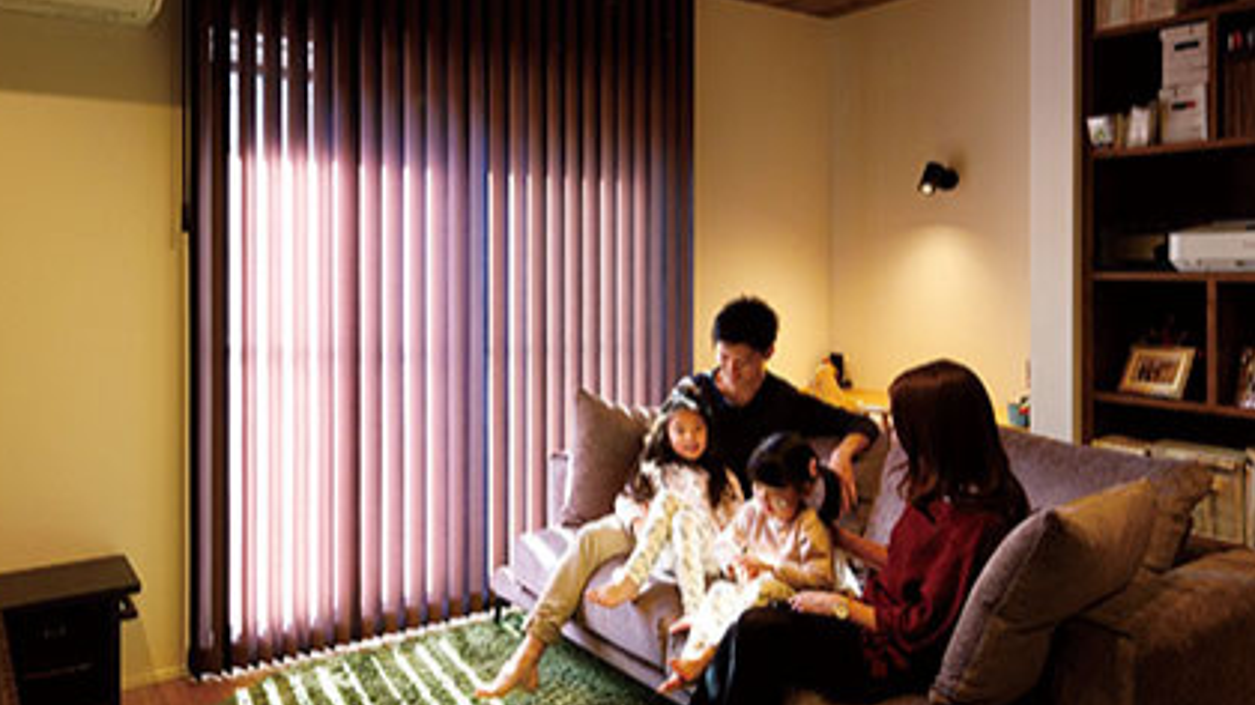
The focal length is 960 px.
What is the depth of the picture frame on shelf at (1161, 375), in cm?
342.4
